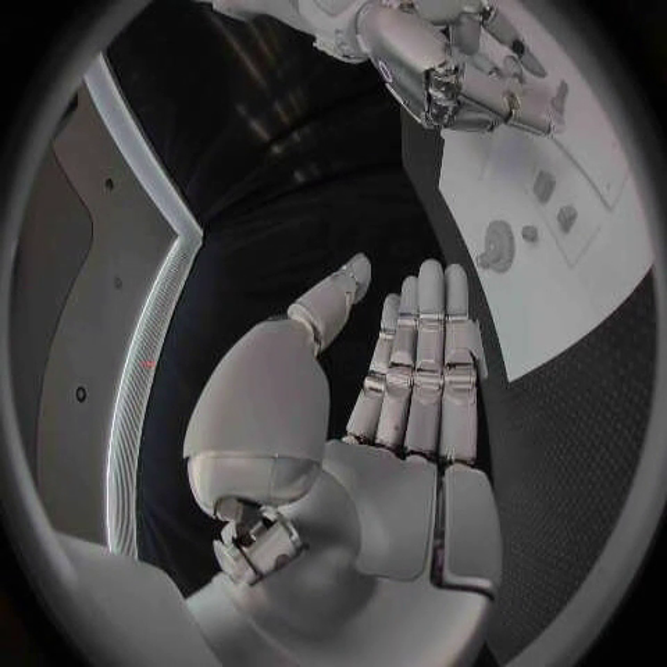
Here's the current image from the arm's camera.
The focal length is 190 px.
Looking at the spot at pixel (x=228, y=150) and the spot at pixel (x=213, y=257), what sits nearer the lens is the spot at pixel (x=228, y=150).
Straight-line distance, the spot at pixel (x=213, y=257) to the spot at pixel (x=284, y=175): 80.3 cm.
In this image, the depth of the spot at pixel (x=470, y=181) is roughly 23.4 cm.
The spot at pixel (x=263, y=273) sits 109.1 cm from the camera.
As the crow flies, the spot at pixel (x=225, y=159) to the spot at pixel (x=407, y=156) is 135.2 cm.
